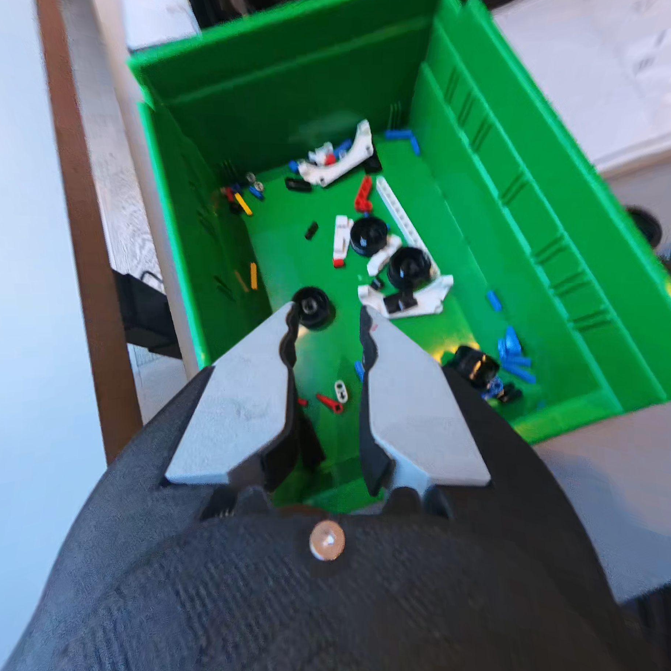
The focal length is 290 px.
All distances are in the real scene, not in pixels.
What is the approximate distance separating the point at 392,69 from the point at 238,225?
17.1 cm

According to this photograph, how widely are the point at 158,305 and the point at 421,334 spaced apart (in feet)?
1.105

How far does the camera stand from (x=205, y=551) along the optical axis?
0.048 metres

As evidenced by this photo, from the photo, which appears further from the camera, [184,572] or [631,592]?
[631,592]

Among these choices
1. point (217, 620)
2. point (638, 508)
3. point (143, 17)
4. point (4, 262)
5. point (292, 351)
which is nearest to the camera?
point (217, 620)

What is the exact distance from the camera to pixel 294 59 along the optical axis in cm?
20.0

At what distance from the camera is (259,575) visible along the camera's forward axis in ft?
0.150

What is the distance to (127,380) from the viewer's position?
0.183m

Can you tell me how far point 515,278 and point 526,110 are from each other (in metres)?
0.098

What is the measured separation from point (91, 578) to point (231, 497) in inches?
0.95

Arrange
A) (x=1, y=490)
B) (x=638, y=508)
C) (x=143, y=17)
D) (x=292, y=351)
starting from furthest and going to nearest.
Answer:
(x=143, y=17) > (x=638, y=508) > (x=1, y=490) > (x=292, y=351)

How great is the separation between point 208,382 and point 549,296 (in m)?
0.204

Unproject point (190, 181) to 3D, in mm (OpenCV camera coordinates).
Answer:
(-93, -99, 186)

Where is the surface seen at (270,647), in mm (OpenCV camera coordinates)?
(-9, 42, 39)

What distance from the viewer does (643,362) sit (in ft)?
0.495

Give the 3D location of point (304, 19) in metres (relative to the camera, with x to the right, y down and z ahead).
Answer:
(-0.020, -0.198, 0.183)

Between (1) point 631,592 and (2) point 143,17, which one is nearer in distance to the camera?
(1) point 631,592

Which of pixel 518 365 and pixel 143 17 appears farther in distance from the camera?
pixel 143 17

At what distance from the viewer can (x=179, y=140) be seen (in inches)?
7.85

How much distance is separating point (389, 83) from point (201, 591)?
0.314 metres

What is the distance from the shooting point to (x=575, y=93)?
25.8cm

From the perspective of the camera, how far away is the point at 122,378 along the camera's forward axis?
0.180m

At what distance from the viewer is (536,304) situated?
0.656 ft
